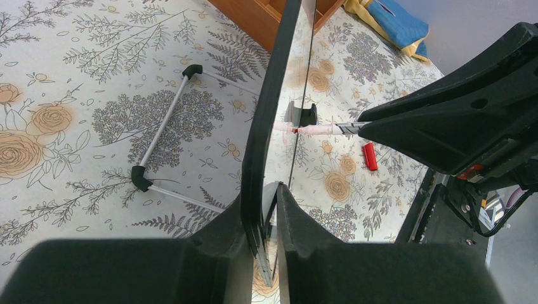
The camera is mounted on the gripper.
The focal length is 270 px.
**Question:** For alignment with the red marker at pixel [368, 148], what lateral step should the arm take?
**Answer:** right 5.7 in

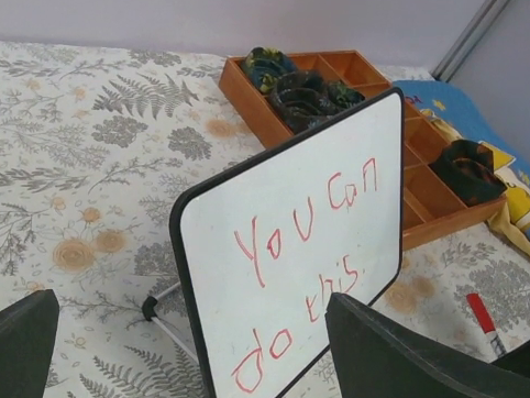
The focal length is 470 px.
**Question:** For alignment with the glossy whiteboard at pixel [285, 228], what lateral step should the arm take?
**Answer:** right 2.5 in

